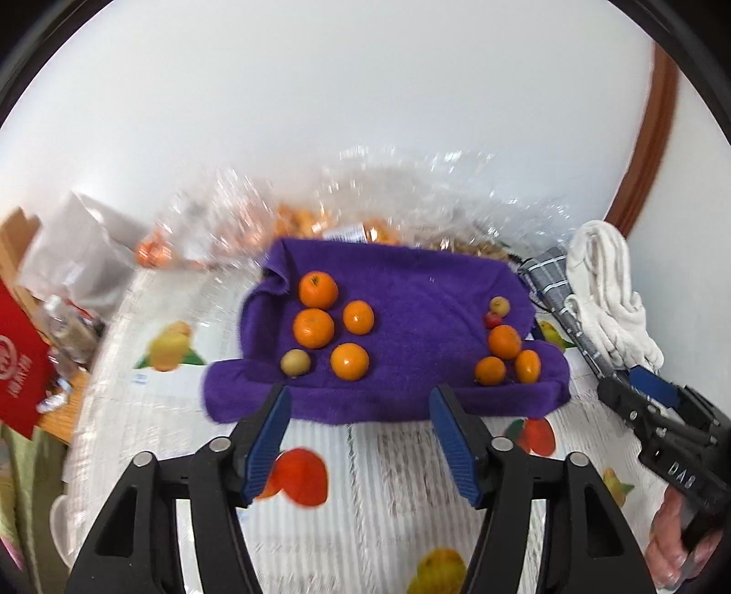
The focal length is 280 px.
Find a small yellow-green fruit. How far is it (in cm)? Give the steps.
Location: (295, 362)
Opposite edges: (280, 368), (310, 357)
Apparent size = √((310 − 280)² + (368 − 357)²) = 32 px
Physical size ≈ 2.9 cm
Distance from the camera = focal length × physical size ÷ apparent size = 280 × 2.9 ÷ 32 = 25.4 cm
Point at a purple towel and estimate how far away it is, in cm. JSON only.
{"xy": [411, 293], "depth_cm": 34.7}
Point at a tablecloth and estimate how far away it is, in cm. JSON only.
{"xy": [393, 480], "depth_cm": 20.5}
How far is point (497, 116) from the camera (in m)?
0.323
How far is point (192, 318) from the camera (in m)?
0.280
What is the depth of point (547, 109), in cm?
29.8
